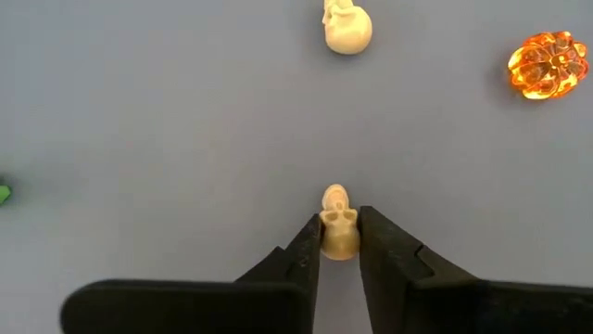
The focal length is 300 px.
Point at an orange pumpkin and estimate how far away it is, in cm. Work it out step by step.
Location: (548, 66)
Edge pixels: (544, 32), (551, 97)
Size in pixels = sqrt((551 - 544)**2 + (97 - 32)**2) = 65 px
Real size ~ 2.2 cm
Distance = focal length * real size / size in pixels = 300 * 2.2 / 65 = 10.2 cm
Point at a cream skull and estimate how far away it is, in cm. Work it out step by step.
Location: (346, 19)
Edge pixels: (324, 27), (372, 27)
Size in pixels = 372 - 324 = 48 px
Real size ~ 1.6 cm
Distance = focal length * real size / size in pixels = 300 * 1.6 / 48 = 10.0 cm
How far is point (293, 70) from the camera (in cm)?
10.9
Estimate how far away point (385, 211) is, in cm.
10.7
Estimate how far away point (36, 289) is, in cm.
11.0
